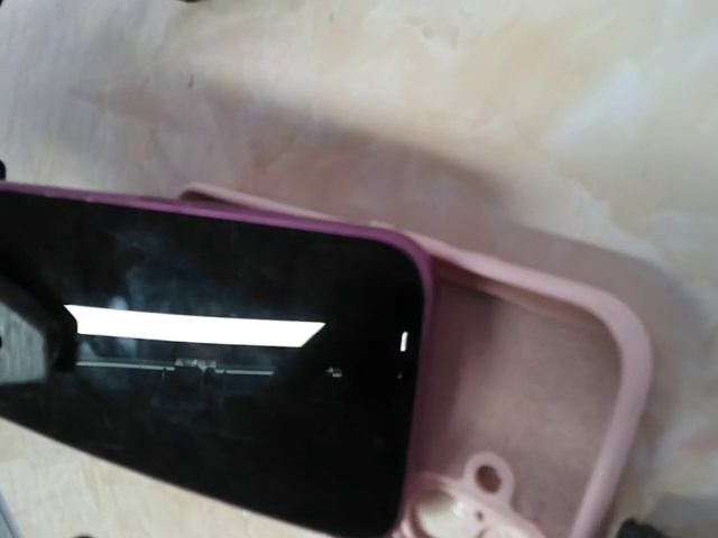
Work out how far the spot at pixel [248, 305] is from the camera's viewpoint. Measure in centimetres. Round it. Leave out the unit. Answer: 11
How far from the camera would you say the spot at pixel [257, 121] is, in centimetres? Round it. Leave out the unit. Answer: 17
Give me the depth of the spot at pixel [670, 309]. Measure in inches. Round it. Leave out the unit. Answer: 4
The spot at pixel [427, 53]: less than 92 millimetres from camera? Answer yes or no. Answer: No
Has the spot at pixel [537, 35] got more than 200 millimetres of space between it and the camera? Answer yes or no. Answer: No
